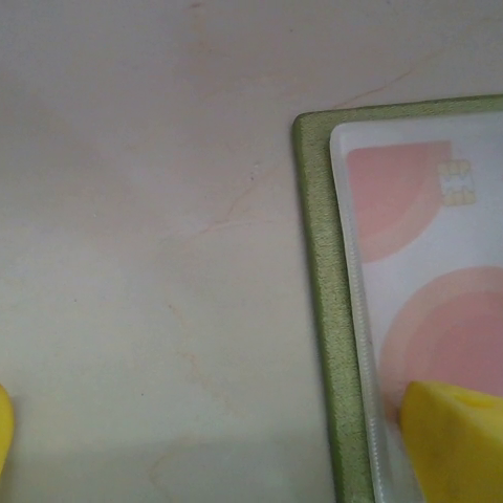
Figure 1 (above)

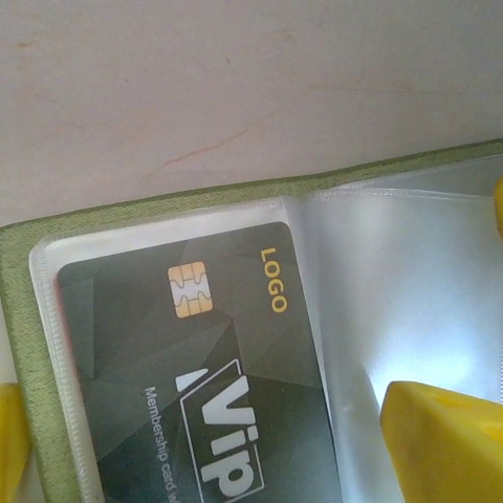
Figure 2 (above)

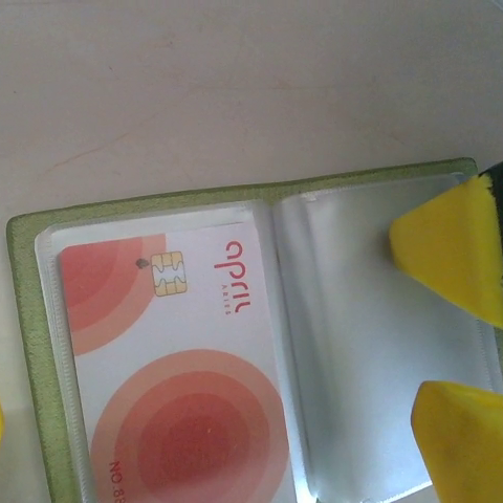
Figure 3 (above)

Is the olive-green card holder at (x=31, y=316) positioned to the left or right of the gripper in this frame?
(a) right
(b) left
b
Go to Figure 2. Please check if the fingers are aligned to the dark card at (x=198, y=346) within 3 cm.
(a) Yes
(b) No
a
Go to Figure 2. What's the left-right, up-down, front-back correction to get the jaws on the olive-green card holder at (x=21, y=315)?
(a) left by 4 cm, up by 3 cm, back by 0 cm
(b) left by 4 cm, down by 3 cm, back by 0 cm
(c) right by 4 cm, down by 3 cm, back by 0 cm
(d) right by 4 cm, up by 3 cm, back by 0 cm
a
